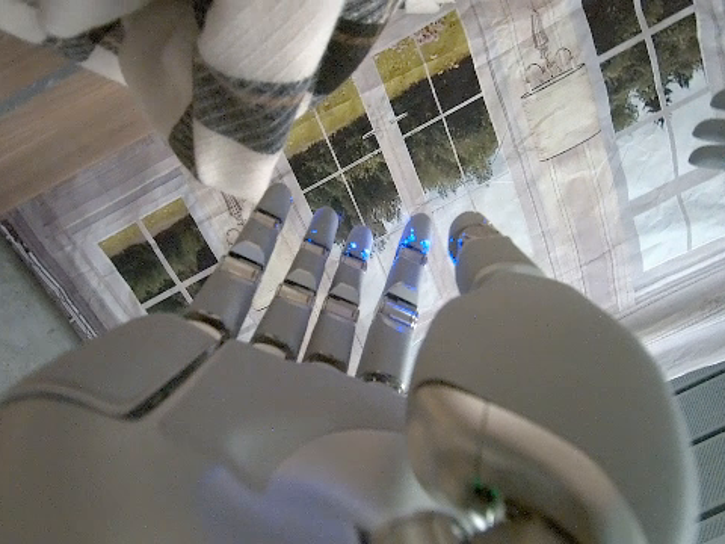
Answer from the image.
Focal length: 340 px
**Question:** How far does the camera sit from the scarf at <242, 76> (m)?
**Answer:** Around 0.160 m

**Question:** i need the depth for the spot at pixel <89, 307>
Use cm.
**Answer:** Around 60.3 cm

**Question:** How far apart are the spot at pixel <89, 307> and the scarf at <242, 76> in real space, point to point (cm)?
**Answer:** Around 64.4 cm

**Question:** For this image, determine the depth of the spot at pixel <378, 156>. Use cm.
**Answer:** Around 59.0 cm

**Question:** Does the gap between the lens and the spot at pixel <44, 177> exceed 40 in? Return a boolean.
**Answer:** False

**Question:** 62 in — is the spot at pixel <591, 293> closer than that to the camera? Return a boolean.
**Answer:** True

